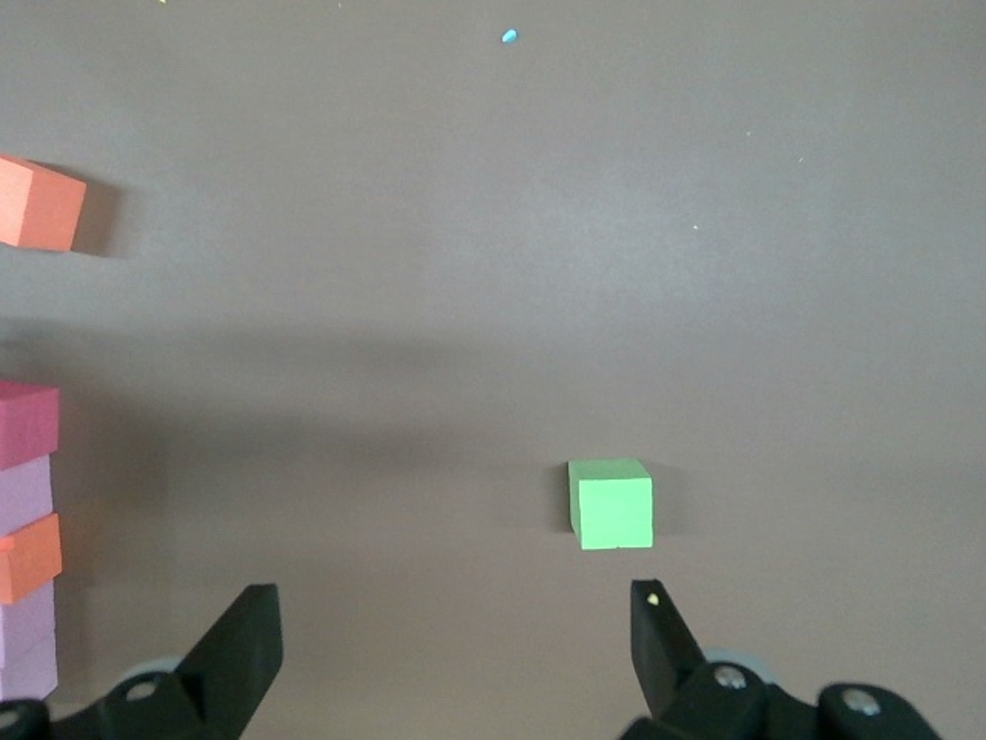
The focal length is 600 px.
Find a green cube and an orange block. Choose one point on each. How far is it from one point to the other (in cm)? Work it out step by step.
Green cube: at (610, 492), depth ~ 48.4 cm
Orange block: at (39, 199), depth ~ 46.7 cm
Difference across the image ~ 51.1 cm
Depth difference = 48.4 - 46.7 = 1.7 cm
Total distance = sqrt(difference across the image**2 + depth difference**2) = sqrt(51.1**2 + 1.7**2) = 51.1 cm
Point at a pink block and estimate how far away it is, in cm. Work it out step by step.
Pixel: (28, 407)
Opposite edges: (29, 384), (29, 460)
Size in pixels = 460 - 384 = 76 px
True size ~ 6.6 cm
Depth = focal length * true size / size in pixels = 600 * 6.6 / 76 = 52.1 cm
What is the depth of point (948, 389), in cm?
52.5
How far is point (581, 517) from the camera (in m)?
0.49
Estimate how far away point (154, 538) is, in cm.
55.8
